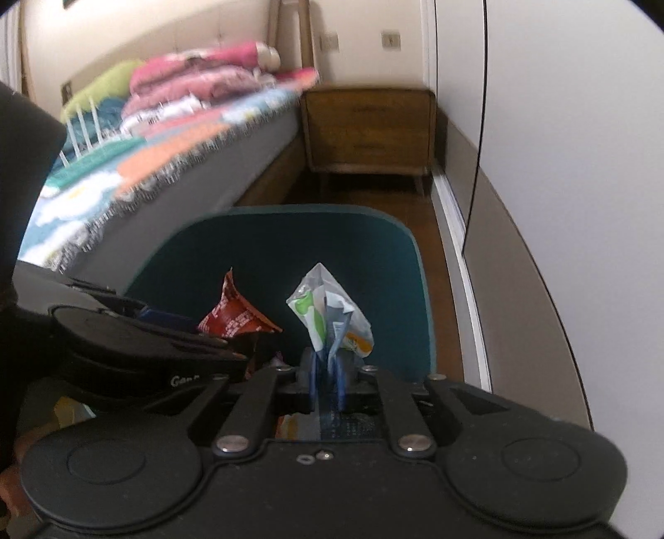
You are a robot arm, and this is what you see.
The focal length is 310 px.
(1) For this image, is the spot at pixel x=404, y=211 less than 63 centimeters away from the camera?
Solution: no
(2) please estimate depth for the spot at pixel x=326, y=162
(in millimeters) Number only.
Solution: 1148
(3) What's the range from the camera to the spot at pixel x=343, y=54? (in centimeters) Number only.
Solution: 112.9
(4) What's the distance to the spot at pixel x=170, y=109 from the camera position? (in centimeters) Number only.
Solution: 69.5
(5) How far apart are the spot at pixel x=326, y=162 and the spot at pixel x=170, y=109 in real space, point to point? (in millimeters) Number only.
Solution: 633
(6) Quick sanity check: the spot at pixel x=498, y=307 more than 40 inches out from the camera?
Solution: no
